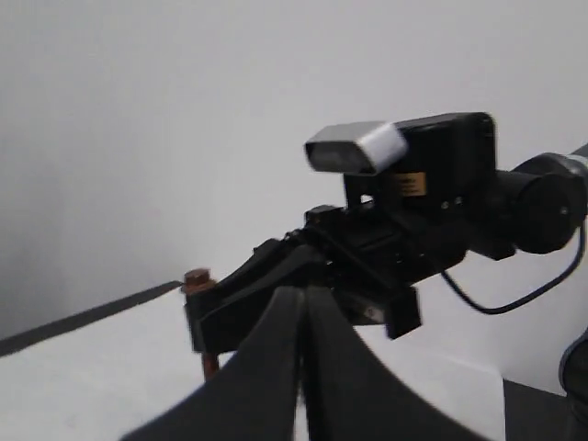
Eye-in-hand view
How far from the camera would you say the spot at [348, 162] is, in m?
0.266 m
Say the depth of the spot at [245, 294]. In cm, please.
23.4 cm
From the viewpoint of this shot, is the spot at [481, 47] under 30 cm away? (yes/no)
No
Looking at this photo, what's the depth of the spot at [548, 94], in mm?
604 mm
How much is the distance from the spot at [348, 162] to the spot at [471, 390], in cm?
49.1 cm
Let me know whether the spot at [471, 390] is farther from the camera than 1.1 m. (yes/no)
No
